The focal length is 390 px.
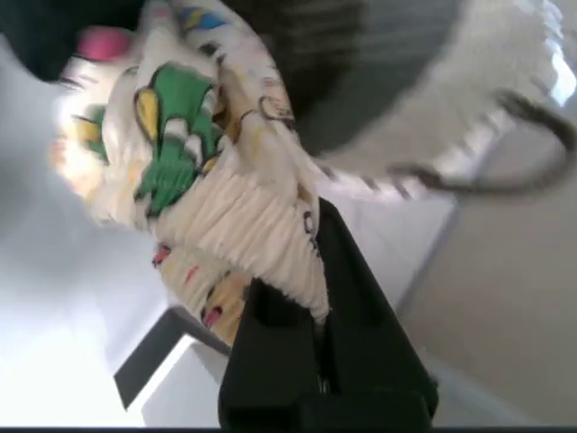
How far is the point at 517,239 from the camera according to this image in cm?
96.3

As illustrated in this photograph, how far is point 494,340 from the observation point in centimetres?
88.4

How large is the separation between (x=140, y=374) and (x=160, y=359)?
4.5 cm

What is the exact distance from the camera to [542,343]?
835 millimetres

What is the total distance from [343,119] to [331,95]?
9.1 cm

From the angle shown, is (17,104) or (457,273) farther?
(457,273)

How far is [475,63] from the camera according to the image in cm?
42.2

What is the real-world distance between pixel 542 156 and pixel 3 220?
1.185 m

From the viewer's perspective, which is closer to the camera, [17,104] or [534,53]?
[534,53]

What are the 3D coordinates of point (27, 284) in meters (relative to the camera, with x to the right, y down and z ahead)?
(-0.383, 0.100, 0.544)

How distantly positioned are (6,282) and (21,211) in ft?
0.348

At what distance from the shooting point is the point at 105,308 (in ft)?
2.026

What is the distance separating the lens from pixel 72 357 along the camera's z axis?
61.2cm

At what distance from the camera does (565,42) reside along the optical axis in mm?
364

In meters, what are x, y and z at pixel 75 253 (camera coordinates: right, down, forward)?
(-0.325, 0.056, 0.571)

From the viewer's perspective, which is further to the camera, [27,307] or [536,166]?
[536,166]

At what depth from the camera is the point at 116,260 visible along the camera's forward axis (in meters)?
0.608

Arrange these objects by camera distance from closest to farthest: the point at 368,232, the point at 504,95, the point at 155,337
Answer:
the point at 504,95, the point at 155,337, the point at 368,232

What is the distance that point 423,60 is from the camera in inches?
19.11

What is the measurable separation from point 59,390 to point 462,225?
0.983m

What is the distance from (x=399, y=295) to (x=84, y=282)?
0.771 metres

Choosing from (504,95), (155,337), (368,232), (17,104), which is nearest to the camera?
(504,95)

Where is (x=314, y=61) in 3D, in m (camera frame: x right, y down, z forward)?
(0.040, -0.243, 0.610)
